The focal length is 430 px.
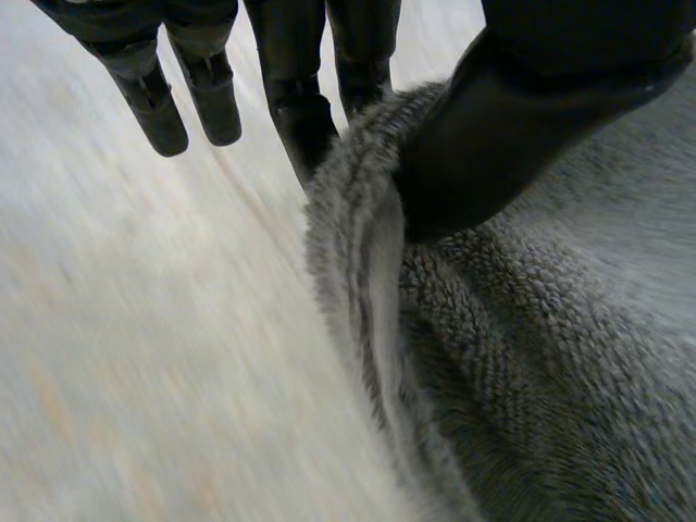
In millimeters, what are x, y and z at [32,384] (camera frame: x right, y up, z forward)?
(-369, -140, 492)

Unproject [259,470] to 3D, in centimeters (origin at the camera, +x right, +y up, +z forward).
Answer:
(-10.9, -25.0, 51.4)

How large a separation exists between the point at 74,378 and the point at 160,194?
251mm

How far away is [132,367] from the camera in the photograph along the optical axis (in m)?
0.522

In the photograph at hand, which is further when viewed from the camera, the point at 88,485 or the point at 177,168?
the point at 177,168

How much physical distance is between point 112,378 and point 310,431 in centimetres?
24.9

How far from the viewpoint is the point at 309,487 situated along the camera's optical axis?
51.8 centimetres

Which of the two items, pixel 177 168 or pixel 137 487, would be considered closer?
pixel 137 487

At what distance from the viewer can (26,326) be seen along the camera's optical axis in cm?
50.8

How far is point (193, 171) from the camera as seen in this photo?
0.583 meters

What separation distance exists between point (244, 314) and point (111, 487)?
242 mm

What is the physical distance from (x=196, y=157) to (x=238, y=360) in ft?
0.929

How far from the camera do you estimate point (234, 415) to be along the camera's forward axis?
52.9 cm

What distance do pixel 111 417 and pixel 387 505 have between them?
35.1cm

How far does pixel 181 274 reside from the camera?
56.2 cm

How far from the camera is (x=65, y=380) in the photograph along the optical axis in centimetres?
50.0

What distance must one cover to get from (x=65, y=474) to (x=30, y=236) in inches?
11.43

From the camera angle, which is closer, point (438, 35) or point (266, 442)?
point (266, 442)

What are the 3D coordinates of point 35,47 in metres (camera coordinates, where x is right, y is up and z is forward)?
(-0.434, 0.301, 0.586)

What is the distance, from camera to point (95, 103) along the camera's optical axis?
0.581 meters

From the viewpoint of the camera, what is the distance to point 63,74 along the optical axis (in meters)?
0.583
